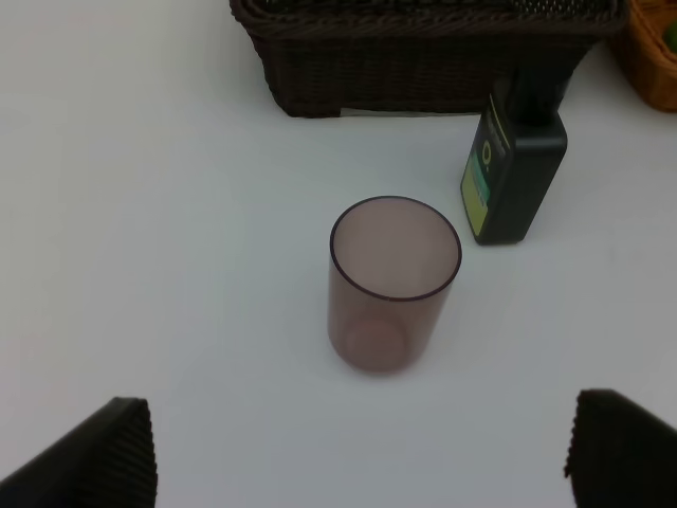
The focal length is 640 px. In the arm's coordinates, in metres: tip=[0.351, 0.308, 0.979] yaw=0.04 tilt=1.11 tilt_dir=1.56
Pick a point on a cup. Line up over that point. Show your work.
Cup: pixel (395, 282)
Where the gripper would land: below the image
Offset right in the image ≈ 0.051 m
Offset up in the image ≈ 0.191 m
Image right, in the arm's axes = (cos(yaw), sin(yaw)) = (cos(0.04), sin(0.04)) = (0.999, 0.040)
Image up, in the arm's axes = (-sin(yaw), cos(yaw)) = (-0.040, 0.999)
Move = offset right × image right + offset up × image up = 0.051 × (0.999, 0.040) + 0.191 × (-0.040, 0.999) = (0.043, 0.193) m
Goal = tip + move = (0.351, 0.308) + (0.043, 0.193) = (0.394, 0.501) m
Distance to move = √(0.043² + 0.193²) = 0.198 m
Lined up before moving (within 0.02 m)? 0.198 ≥ 0.02, so no
